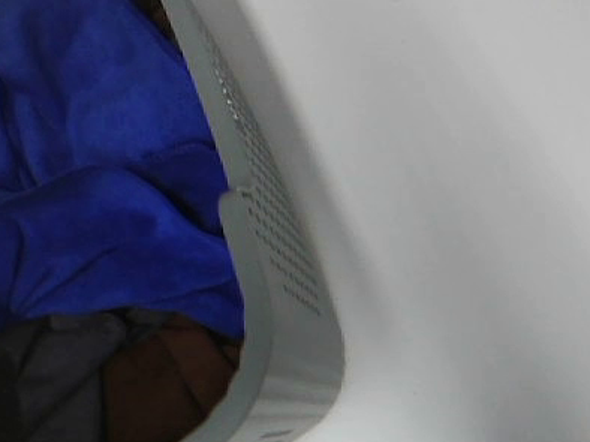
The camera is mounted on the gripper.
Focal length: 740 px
depth of the spot at pixel 457,279 (meters): 0.423
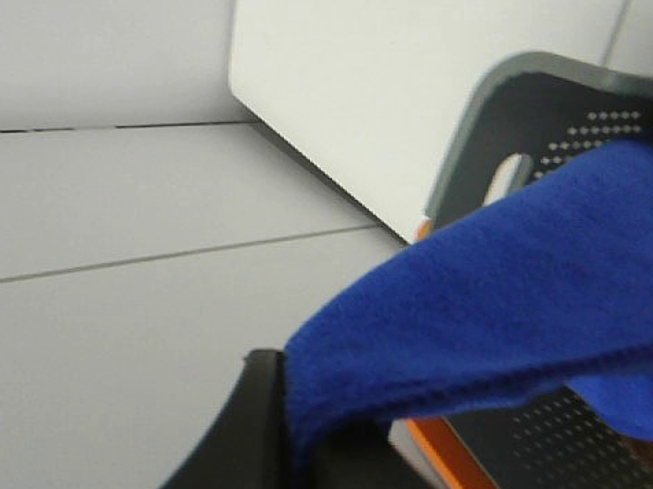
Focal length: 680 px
depth of the spot at pixel 468,62 (meters): 0.634
